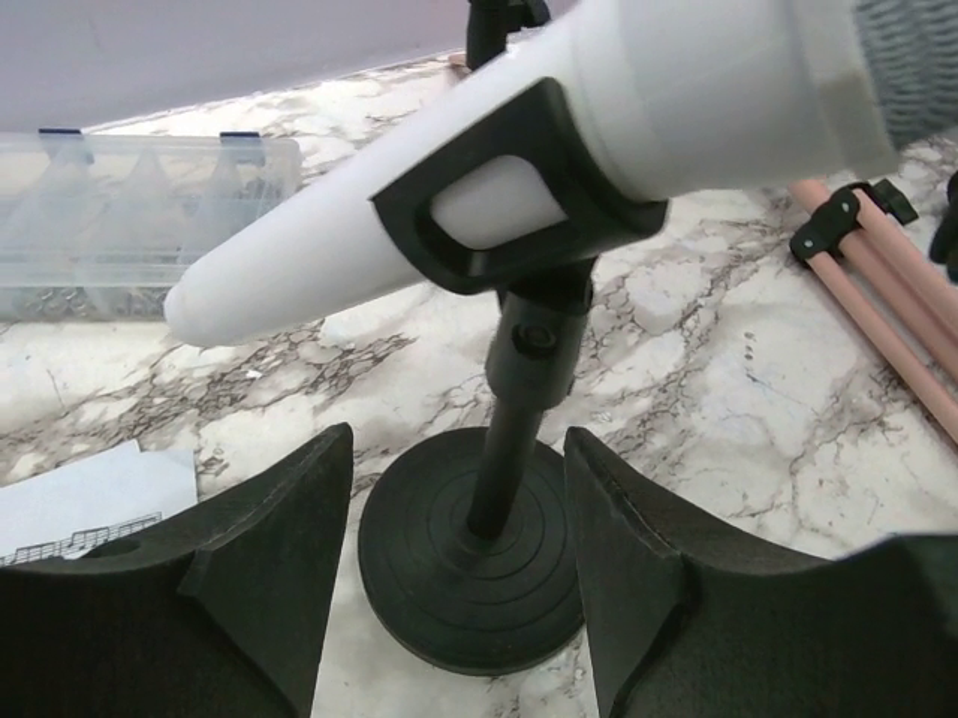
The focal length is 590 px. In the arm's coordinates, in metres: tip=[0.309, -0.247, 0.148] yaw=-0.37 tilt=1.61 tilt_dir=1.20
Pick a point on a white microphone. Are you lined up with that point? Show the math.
White microphone: pixel (693, 96)
Going straight down, the gripper lands at: (457, 440)
Error right in the picture ≈ 0.028 m
Error up in the picture ≈ -0.008 m, after correcting for the viewing angle (in raw pixels, the point is above the landing spot)
Picture right, in the arm's axes = (cos(yaw), sin(yaw)) = (cos(-0.37), sin(-0.37)) = (0.932, -0.362)
Picture up, in the arm's axes = (-sin(yaw), cos(yaw)) = (0.362, 0.932)
Move = error right × picture right + error up × picture up = 0.028 × (0.932, -0.362) + (-0.008) × (0.362, 0.932) = (0.023, -0.018) m
Target = tip + move = (0.309, -0.247) + (0.023, -0.018) = (0.332, -0.265) m
Length of the move = √(0.023² + (-0.018)²) = 0.029 m
Lined up (within 0.02 m)? 0.029 ≥ 0.02, so no
